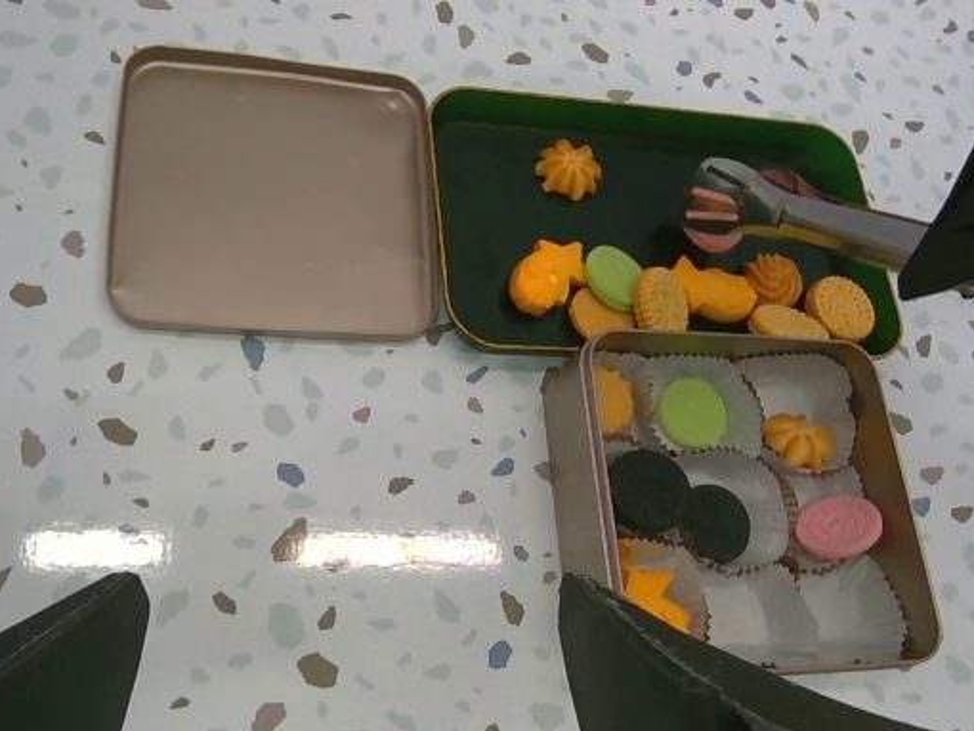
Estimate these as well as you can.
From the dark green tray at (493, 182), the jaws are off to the left as seen in the photo.
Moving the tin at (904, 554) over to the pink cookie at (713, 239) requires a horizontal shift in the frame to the left.
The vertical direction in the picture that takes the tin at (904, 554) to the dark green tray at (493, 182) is up.
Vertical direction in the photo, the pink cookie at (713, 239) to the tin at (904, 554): down.
